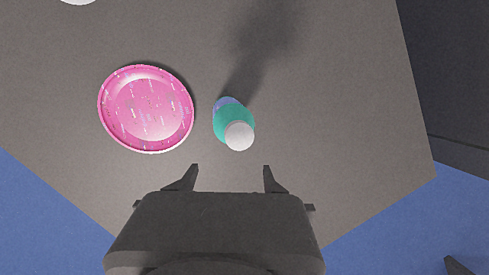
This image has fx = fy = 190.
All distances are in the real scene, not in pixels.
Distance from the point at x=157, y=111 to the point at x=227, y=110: 163 mm
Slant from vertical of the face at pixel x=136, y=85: 90 deg
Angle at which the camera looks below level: 70 deg
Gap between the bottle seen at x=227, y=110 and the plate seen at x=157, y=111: 31 mm
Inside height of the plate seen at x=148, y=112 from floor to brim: 11 mm
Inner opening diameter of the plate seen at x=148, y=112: 139 mm
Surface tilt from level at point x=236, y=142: 0 deg
